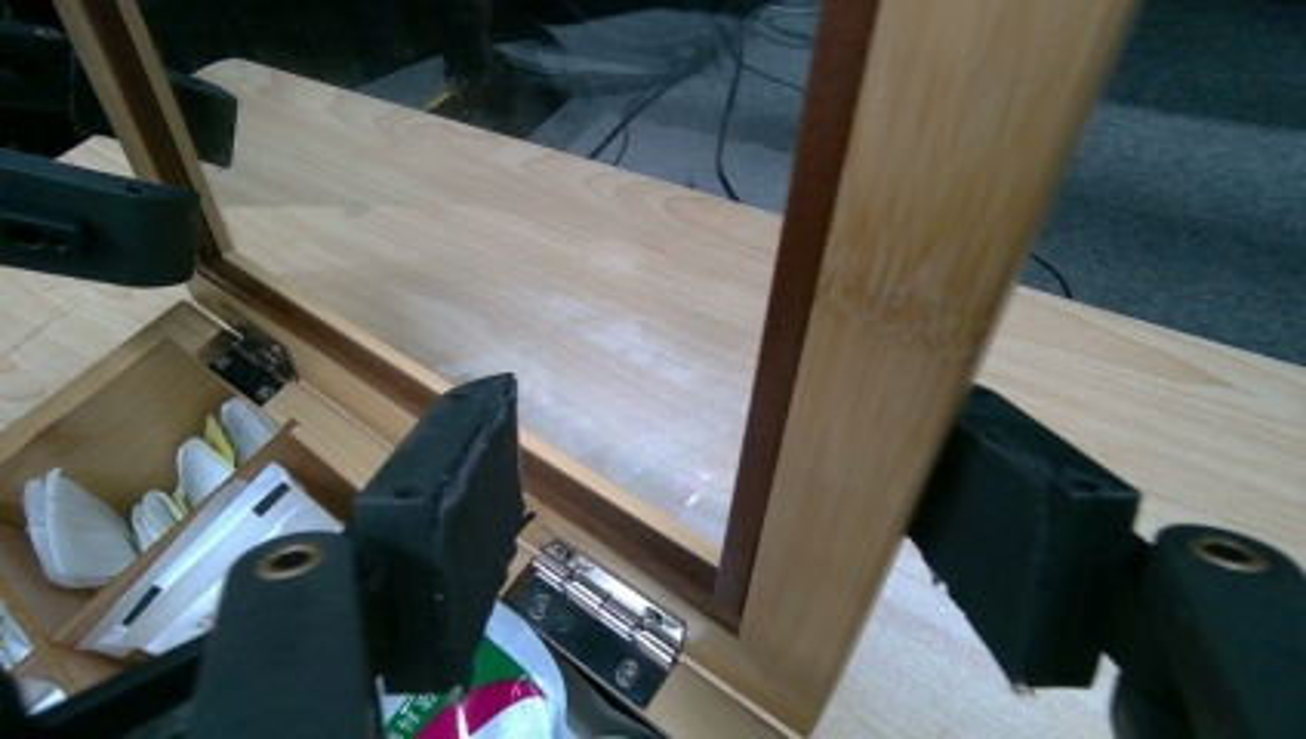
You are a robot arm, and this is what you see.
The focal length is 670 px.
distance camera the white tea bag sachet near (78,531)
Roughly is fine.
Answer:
0.19 metres
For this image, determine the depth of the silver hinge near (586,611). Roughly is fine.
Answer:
0.14 metres
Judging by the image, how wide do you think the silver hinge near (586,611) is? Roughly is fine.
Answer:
0.02 metres
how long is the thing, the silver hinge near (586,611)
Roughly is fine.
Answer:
0.04 metres
